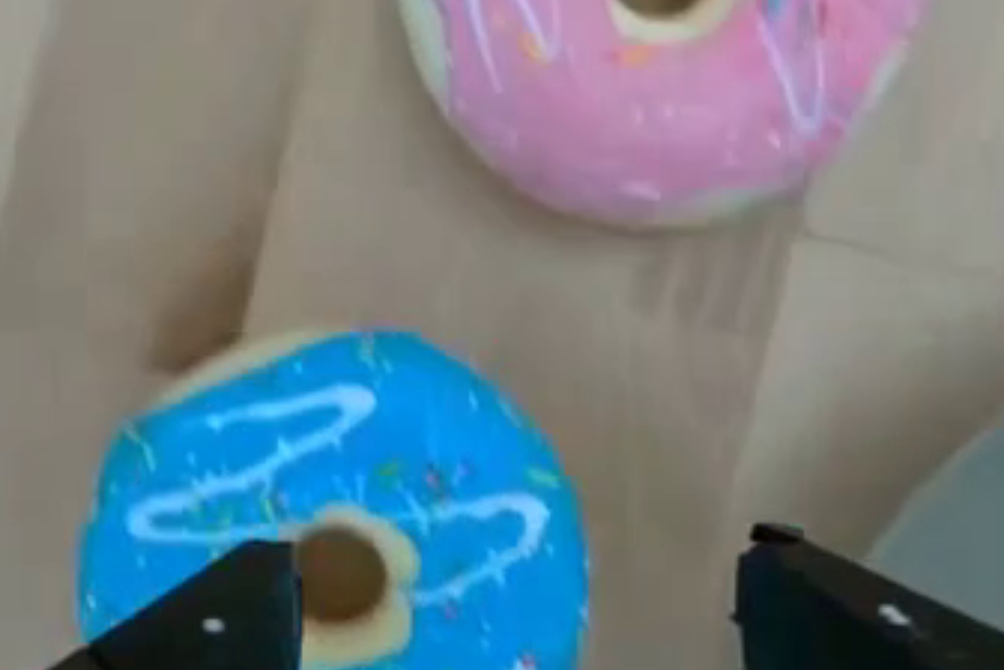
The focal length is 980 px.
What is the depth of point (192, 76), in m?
0.171
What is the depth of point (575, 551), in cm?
15.3
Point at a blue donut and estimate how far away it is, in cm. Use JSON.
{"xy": [366, 423], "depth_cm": 14.8}
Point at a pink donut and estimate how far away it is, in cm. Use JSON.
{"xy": [649, 121], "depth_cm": 14.5}
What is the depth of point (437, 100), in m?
0.156
